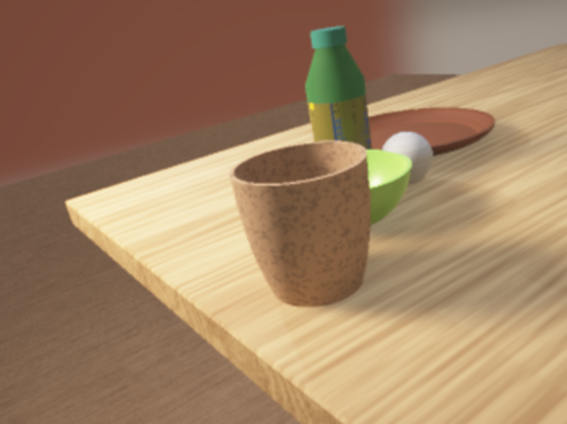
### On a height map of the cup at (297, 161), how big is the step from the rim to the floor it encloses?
7.6 cm

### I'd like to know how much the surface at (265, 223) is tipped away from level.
87 degrees

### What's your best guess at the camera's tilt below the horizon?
21 degrees

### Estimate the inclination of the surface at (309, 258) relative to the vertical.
8 degrees

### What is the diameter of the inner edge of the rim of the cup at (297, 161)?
7.6 cm

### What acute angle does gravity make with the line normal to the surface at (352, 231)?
84 degrees

